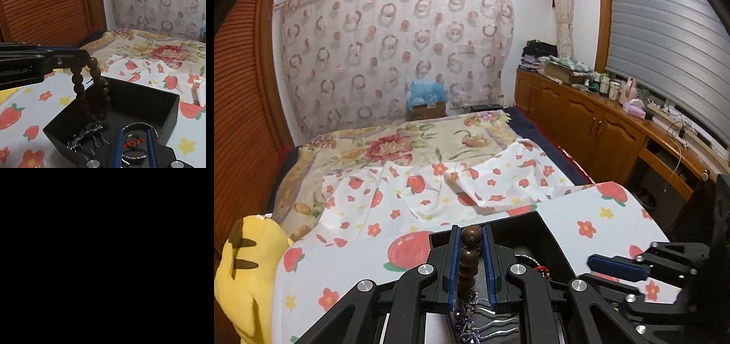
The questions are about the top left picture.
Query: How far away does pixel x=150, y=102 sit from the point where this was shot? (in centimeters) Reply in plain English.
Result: The z-distance from the camera to pixel x=150, y=102 is 21.8 cm.
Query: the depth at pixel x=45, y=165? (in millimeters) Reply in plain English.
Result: Measured from the camera, pixel x=45, y=165 is 210 mm away.
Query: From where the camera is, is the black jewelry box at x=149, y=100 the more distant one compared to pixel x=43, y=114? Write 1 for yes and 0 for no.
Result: 0
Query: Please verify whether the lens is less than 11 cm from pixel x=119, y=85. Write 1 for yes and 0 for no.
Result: 0
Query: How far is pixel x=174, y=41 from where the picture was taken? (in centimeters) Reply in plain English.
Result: The z-distance from the camera to pixel x=174, y=41 is 115.9 cm.
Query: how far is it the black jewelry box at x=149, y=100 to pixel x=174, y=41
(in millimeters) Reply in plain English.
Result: The vector from the black jewelry box at x=149, y=100 to pixel x=174, y=41 has a length of 1116 mm.
